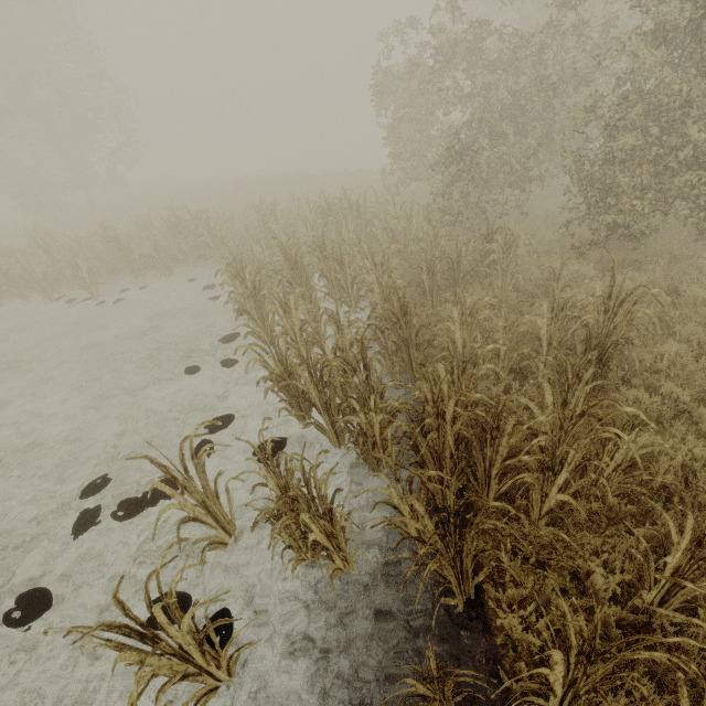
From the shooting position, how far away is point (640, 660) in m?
2.62

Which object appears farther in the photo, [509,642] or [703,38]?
[703,38]

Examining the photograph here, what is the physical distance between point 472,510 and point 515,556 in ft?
1.99

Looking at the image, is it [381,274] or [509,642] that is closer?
[509,642]

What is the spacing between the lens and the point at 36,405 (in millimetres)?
7742

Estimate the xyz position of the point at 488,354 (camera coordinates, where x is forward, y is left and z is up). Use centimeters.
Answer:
(524, -201, -2)

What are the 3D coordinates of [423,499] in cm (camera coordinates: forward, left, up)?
(332, -66, -137)

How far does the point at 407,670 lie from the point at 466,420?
7.33 feet

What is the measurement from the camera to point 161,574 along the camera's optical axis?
171 inches

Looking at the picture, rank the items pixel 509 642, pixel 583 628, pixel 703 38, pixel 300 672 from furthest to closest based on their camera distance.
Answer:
1. pixel 703 38
2. pixel 300 672
3. pixel 509 642
4. pixel 583 628

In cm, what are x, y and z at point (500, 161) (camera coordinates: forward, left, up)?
(978, -408, 530)

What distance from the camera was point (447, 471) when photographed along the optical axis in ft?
12.4

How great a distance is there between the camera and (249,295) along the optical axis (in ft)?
22.7

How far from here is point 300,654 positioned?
338cm

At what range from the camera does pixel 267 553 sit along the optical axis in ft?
14.0

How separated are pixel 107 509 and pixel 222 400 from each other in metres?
2.40

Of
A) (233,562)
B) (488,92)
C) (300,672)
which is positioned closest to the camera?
(300,672)

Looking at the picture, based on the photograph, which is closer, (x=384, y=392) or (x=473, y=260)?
(x=384, y=392)

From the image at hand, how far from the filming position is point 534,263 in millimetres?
8188

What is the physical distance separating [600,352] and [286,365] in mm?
4116

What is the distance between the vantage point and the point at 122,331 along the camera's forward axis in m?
10.0

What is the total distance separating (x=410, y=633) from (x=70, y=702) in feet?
11.3
